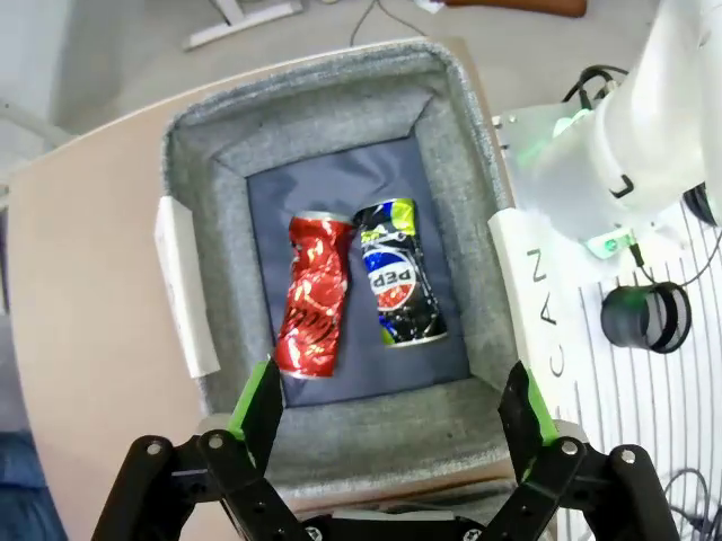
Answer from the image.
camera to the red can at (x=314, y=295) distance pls 33 centimeters
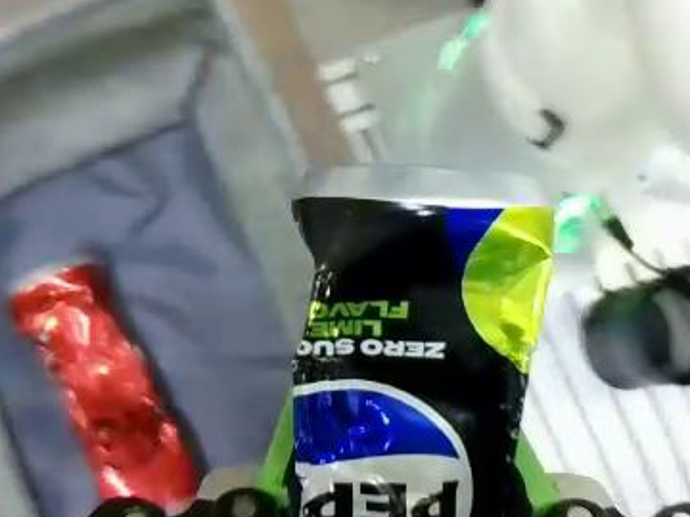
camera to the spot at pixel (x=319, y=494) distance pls 11 centimeters
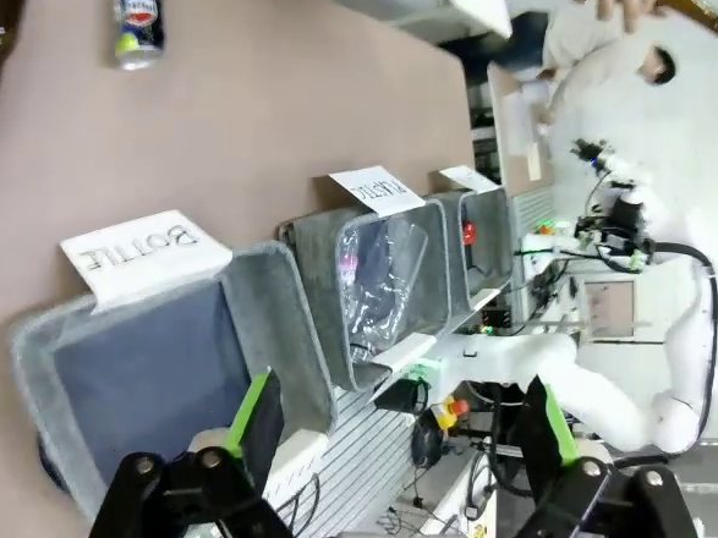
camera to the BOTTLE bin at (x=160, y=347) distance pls 41 centimeters
